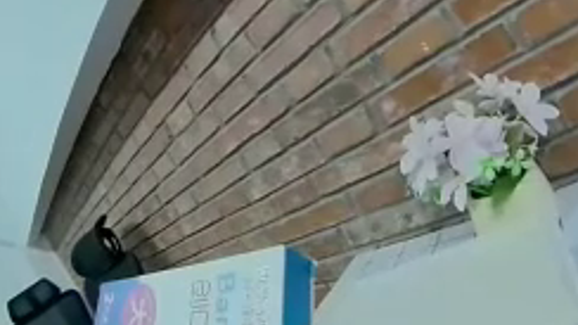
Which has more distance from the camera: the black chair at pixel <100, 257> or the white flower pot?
black chair
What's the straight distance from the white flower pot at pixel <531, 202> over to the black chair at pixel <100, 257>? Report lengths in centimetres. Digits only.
118.2
